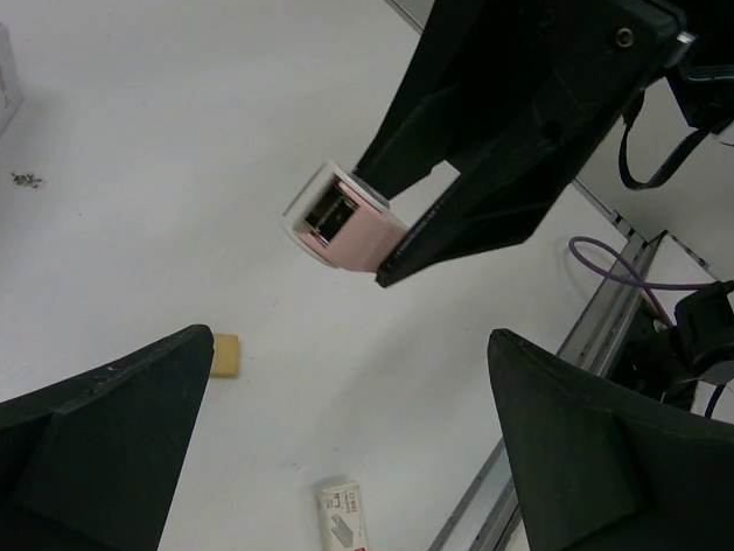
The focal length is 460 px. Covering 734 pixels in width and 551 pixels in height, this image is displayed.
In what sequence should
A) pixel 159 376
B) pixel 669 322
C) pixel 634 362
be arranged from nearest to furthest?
1. pixel 159 376
2. pixel 634 362
3. pixel 669 322

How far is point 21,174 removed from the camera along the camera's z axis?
1.206 feet

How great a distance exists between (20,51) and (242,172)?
8.95 inches

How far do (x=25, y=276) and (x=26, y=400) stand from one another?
0.312m

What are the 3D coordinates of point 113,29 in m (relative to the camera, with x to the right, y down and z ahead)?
(-0.270, -0.262, 0.483)

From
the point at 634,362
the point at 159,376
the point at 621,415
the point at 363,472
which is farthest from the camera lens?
the point at 634,362

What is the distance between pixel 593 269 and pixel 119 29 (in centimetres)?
62.5

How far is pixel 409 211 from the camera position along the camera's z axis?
0.526 metres

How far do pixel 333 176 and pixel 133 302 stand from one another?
0.922 ft

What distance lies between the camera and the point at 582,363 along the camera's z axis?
51.8cm

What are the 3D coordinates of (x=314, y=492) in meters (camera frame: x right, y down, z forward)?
(-0.039, 0.163, 0.338)

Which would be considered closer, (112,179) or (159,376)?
(159,376)

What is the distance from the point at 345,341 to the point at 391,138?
0.264 metres

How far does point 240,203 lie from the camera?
44.0 centimetres

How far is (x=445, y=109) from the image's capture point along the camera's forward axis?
18.3 cm

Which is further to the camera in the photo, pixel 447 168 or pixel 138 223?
pixel 447 168

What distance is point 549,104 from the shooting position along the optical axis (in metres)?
0.148

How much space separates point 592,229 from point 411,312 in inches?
14.34

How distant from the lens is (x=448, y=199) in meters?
0.163

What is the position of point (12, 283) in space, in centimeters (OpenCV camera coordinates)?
(-25.8, 0.5, 32.6)

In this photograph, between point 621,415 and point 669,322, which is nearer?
point 621,415

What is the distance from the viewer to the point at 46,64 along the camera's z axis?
428mm

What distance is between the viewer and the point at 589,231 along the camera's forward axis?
0.658 m
